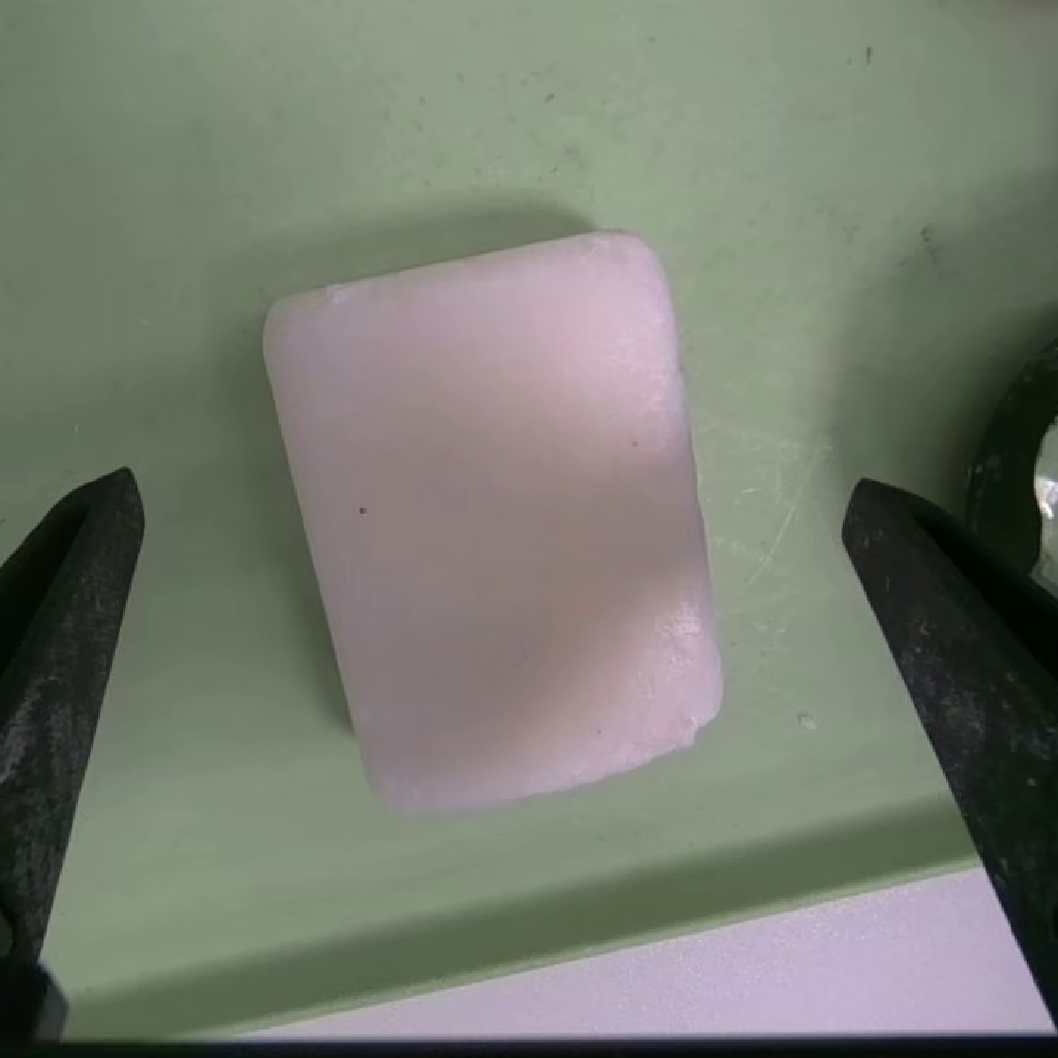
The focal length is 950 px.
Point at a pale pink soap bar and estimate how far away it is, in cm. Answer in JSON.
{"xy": [475, 376], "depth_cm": 13.6}
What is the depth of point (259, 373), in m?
0.161
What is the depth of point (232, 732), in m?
0.175
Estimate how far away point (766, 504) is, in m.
0.170
